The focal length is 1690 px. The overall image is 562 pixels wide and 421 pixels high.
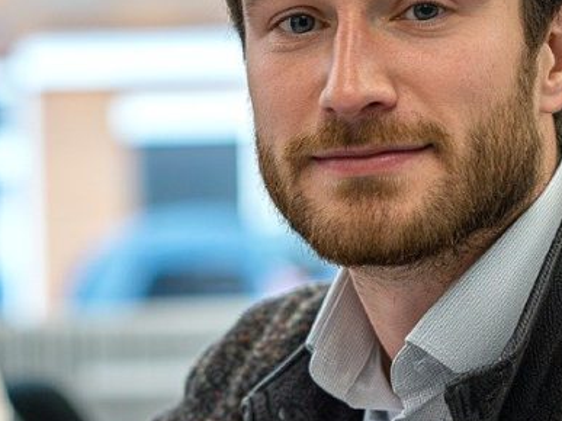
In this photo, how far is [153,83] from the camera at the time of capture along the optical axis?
16.5 feet

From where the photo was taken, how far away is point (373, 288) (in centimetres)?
119

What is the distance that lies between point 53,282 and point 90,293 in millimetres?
125

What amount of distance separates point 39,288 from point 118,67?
694mm

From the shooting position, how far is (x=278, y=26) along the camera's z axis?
1171mm

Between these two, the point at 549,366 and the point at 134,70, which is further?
the point at 134,70

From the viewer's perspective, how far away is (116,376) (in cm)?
448

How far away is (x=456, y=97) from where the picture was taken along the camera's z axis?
1.12 m

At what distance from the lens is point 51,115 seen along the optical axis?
4954 millimetres

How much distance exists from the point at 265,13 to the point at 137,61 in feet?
12.7

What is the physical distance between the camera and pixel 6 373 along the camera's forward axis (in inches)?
175

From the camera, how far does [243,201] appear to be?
5.09 metres

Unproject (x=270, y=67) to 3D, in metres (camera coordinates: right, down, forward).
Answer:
(-0.01, -0.10, 1.17)

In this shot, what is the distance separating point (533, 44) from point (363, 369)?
0.26 m

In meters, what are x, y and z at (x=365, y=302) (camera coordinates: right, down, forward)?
(0.06, 0.07, 1.20)

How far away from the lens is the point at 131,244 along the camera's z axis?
5001 millimetres

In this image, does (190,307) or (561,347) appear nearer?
(561,347)

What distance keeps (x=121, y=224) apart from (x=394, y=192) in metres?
3.95

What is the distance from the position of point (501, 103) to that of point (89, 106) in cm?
391

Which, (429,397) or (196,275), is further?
(196,275)

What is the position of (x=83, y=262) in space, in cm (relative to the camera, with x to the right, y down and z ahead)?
(-59, 15, 498)
